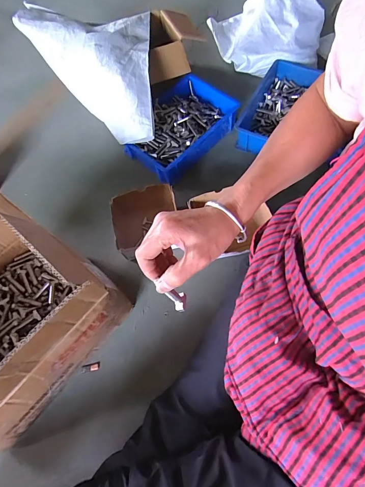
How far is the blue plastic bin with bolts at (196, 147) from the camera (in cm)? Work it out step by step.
Opposite edges: (215, 87), (150, 170)
True span ≈ 29.6 cm
Span in pixels = √((215 − 150)² + (170 − 87)²) = 105 px
Focal length ≈ 300 px
Depth = focal length × true span ÷ span in pixels = 300 × 29.6 ÷ 105 = 84.6 cm
